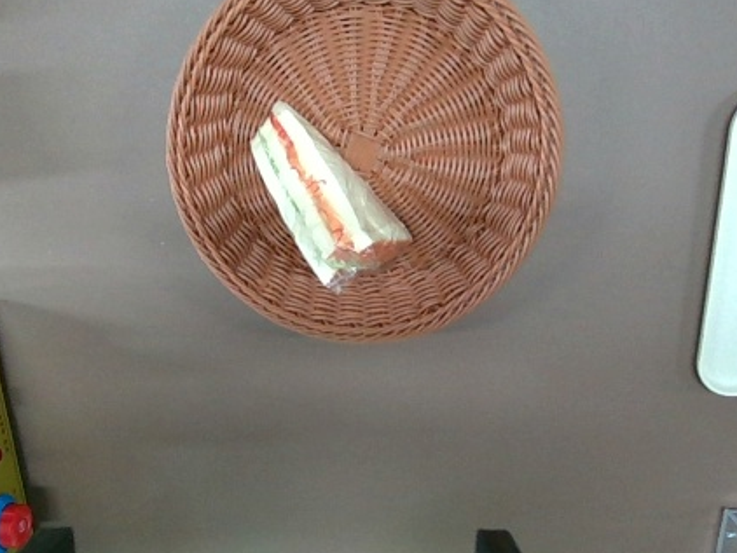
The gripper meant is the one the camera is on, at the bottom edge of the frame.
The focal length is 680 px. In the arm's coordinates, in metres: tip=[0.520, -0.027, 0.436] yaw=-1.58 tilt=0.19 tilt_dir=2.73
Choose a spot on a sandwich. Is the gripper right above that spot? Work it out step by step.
Sandwich: pixel (327, 197)
Going straight down, the gripper lands at: (344, 246)
Gap right in the picture ~ -0.013 m
Gap up in the picture ~ 0.028 m
Picture right, in the arm's axes = (cos(yaw), sin(yaw)) = (cos(-1.58), sin(-1.58)) = (-0.009, -1.000)
Picture up, in the arm's axes = (-sin(yaw), cos(yaw)) = (1.000, -0.009)
Move = gap right * picture right + gap up * picture up = -0.013 * (-0.009, -1.000) + 0.028 * (1.000, -0.009) = (0.028, 0.013) m
New position = tip + move = (0.520, -0.027) + (0.028, 0.013) = (0.548, -0.014) m
Length of the move = sqrt(0.028**2 + 0.013**2) = 0.031 m
Lined up (within 0.02 m)? 0.031 >= 0.02, so no
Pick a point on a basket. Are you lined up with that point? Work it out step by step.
Basket: pixel (467, 105)
Going straight down, the gripper lands at: (344, 246)
Gap right in the picture ~ 0.090 m
Gap up in the picture ~ 0.087 m
Picture right, in the arm's axes = (cos(yaw), sin(yaw)) = (cos(-1.58), sin(-1.58)) = (-0.009, -1.000)
Picture up, in the arm's axes = (-sin(yaw), cos(yaw)) = (1.000, -0.009)
Move = gap right * picture right + gap up * picture up = 0.090 * (-0.009, -1.000) + 0.087 * (1.000, -0.009) = (0.086, -0.091) m
New position = tip + move = (0.520, -0.027) + (0.086, -0.091) = (0.606, -0.118) m
Length of the move = sqrt(0.086**2 + (-0.091)**2) = 0.125 m
Lined up (within 0.02 m)? 0.125 >= 0.02, so no
